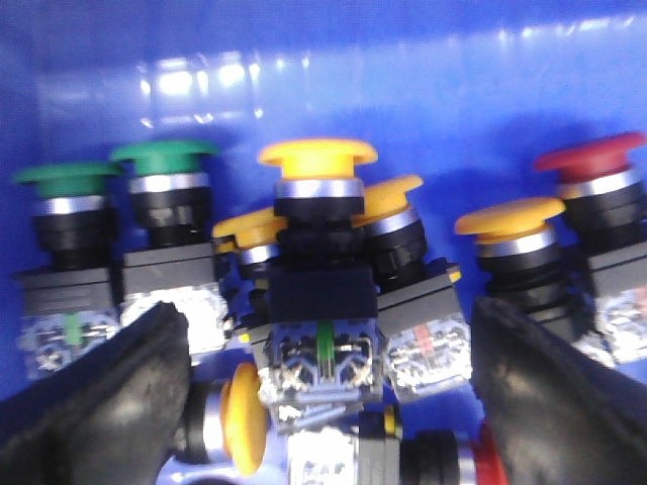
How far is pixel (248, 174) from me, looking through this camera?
I'd estimate 20.0 centimetres.
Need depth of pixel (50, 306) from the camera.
Around 17.2 centimetres.
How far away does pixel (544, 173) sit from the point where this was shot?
It's roughly 19.7 centimetres from the lens.
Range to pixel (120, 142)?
About 20.1 centimetres from the camera.
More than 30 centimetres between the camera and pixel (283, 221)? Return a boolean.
False
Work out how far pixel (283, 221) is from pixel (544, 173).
It comes to 10.6 centimetres.
